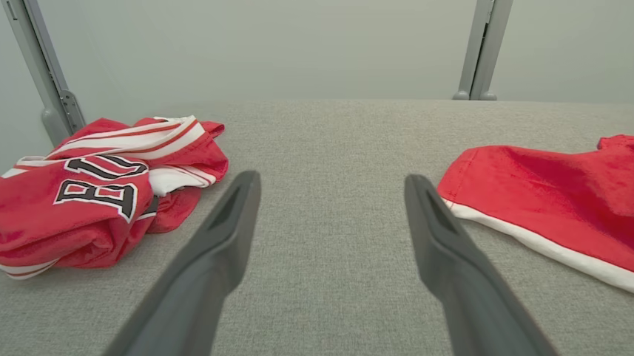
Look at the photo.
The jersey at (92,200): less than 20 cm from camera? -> no
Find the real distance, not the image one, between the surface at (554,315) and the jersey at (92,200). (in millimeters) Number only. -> 314
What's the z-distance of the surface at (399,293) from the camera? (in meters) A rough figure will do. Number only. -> 0.25
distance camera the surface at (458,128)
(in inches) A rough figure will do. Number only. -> 17
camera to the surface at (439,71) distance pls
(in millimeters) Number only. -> 853
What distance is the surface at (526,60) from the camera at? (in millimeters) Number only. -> 831
